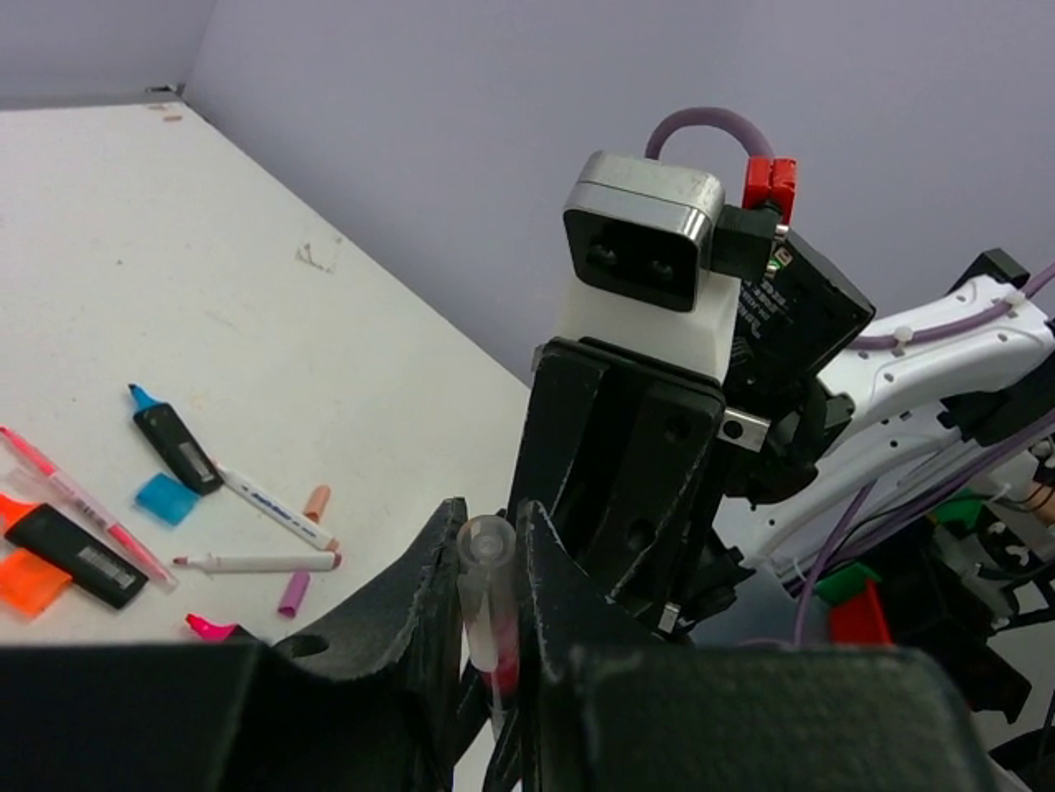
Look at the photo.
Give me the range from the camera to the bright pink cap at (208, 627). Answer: 15.0 inches.
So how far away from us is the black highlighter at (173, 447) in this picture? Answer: 17.5 inches.
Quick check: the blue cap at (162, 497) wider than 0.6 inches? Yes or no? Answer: Yes.
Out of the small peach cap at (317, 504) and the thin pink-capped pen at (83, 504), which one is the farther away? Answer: The small peach cap.
